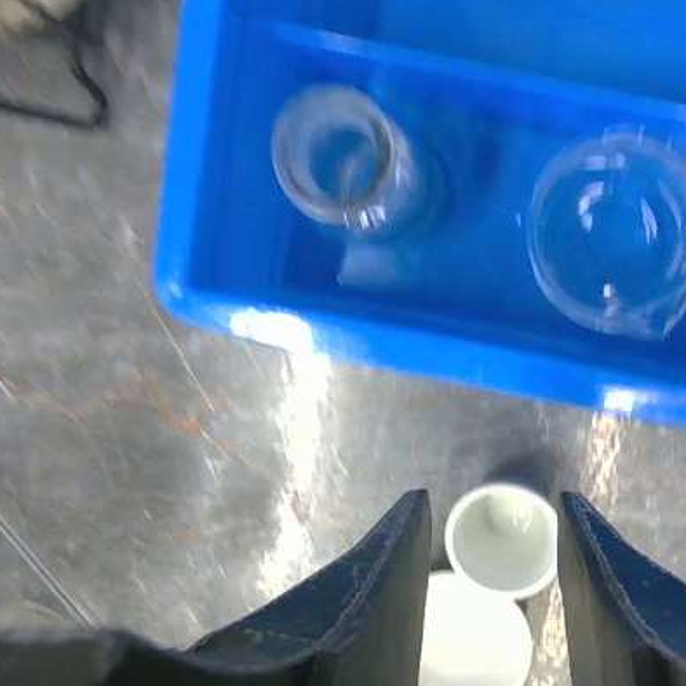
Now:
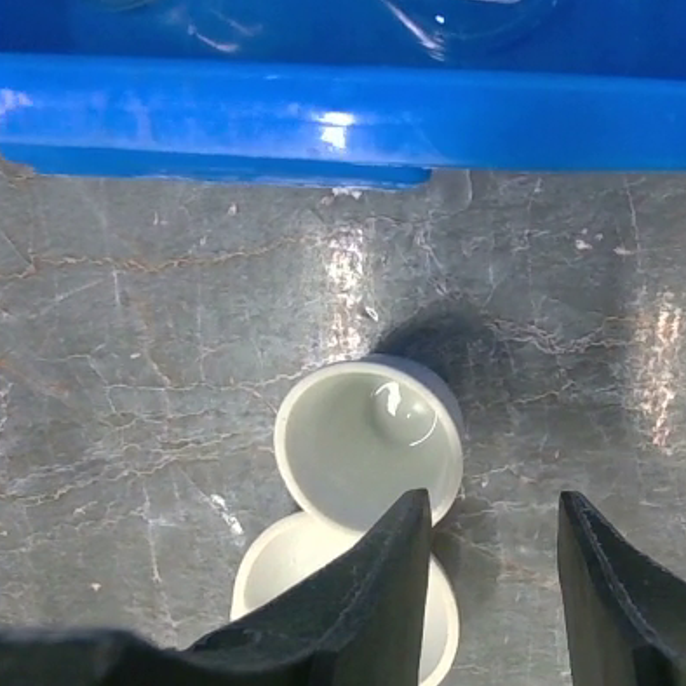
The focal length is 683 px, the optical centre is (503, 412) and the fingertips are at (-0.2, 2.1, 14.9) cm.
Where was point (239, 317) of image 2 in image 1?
[407, 436]
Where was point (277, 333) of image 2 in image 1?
[429, 450]
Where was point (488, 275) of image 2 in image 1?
[576, 434]
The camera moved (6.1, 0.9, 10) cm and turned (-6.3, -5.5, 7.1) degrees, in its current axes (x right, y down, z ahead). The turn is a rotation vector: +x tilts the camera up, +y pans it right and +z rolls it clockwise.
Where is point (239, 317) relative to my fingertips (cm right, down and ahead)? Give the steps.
In image 1: (407, 436)
Lens distortion: small
Corrected for the turn = (407, 436) rotated by (6.3, 5.5, -7.1) degrees = (472, 369)
Disparity in x = 472 − 239 = 233 px
Pixels from centre = 472 − 503 = -31 px
Depth = (focal length × move right − pixels from centre × move ahead) / disparity = (683 × 6.1 − (-31) × 10) / 233 = (4166.3 − (-310)) / 233 = 4476.3 / 233 = 19.2 cm
Right of the camera = (x − centre x) × depth / focal length = (239 − 503) × 19.2 / 683 = -7.4 cm
Down from the camera = (y − centre y) × depth / focal length = (317 − 412) × 19.2 / 683 = -2.7 cm
From the fingertips = (right, down, depth) − fingertips = (-7.4, -2.7, 19.2) − (-0.2, 2.1, 14.9) = (-7.2, -4.8, 4.3) cm
Between the fingers? no
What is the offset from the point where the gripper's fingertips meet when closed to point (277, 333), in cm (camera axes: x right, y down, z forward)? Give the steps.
In image 1: (429, 450)
Lens distortion: small
Corrected for the turn = (429, 450) rotated by (6.3, 5.5, -7.1) degrees = (495, 380)
Disparity in x = 495 − 277 = 218 px
Pixels from centre = 495 − 503 = -8 px
Depth = (focal length × move right − pixels from centre × move ahead) / disparity = (683 × 6.1 − (-8) × 10) / 218 = (4166.3 − (-80)) / 218 = 4246.3 / 218 = 19.5 cm
Right of the camera = (x − centre x) × depth / focal length = (277 − 503) × 19.5 / 683 = -6.5 cm
Down from the camera = (y − centre y) × depth / focal length = (333 − 412) × 19.5 / 683 = -2.3 cm
From the fingertips = (right, down, depth) − fingertips = (-6.5, -2.3, 19.5) − (-0.2, 2.1, 14.9) = (-6.3, -4.4, 4.6) cm
Between the fingers? no
